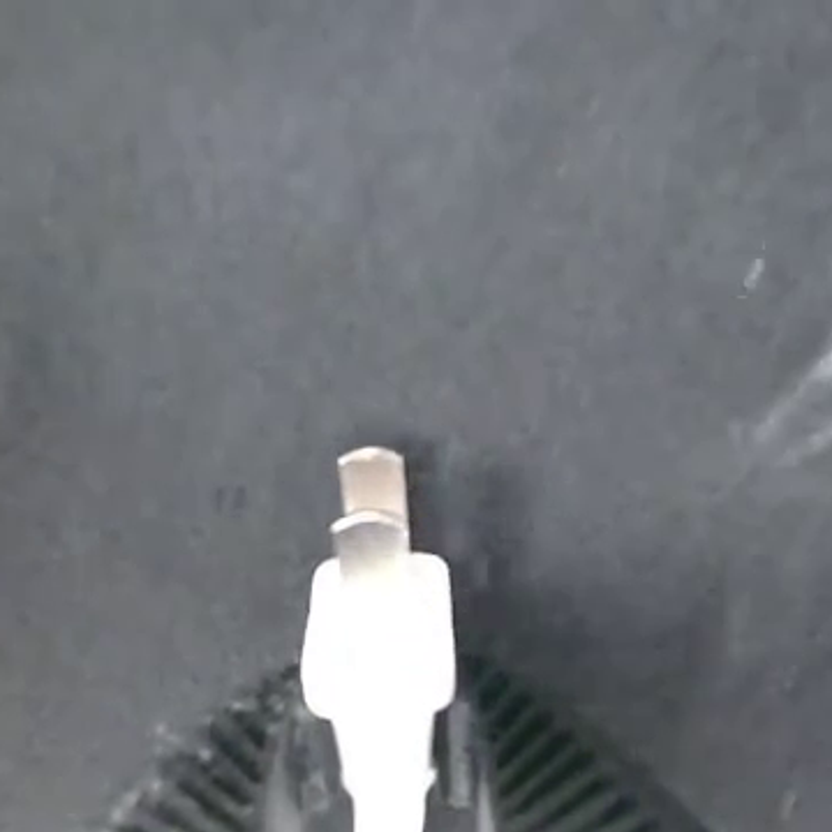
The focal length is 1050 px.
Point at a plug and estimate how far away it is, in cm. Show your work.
Position in the image: (380, 627)
Endpoints: (301, 672), (454, 672)
Apparent span = 454 − 301 = 153 px
Physical span ≈ 1.6 cm
Distance = focal length × physical span ÷ apparent span = 1050 × 1.6 ÷ 153 = 11.0 cm
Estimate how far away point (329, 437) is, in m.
0.108
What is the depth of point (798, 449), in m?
0.107
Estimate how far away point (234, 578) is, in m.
0.116
